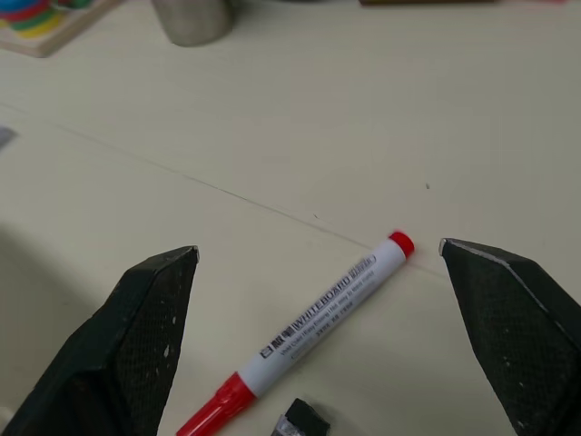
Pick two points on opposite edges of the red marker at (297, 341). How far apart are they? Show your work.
Physical span ≈ 1.4 cm
Opposite edges: (286, 328), (306, 351)
Span in the image = √((306 - 286)² + (351 - 328)²) = 30 px
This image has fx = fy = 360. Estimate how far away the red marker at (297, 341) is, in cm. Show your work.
Depth = focal length · physical span / span in the image = 360 · 1.4 / 30 = 16.8 cm
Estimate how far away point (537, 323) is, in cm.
6.3
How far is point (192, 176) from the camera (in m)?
0.250
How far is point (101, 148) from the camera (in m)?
0.291
